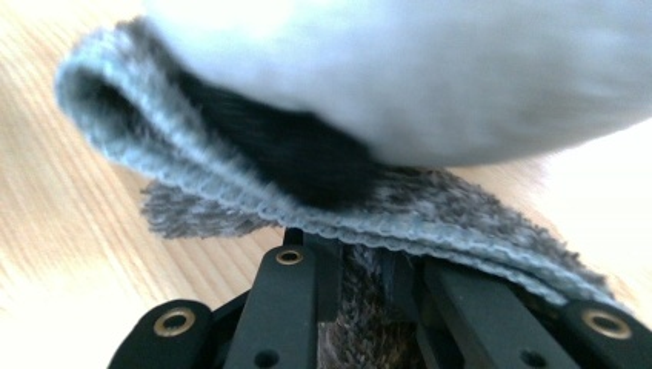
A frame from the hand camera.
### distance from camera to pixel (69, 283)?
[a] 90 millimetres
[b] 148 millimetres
b

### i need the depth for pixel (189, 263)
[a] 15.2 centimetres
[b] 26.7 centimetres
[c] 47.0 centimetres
a

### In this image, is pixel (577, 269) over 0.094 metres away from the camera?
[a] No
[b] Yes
a

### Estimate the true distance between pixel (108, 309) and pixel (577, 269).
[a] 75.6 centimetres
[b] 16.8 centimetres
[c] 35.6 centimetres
b

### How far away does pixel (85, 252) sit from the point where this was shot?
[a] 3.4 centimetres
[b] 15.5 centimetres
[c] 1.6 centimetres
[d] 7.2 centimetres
b

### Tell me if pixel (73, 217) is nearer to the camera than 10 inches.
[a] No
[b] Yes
b

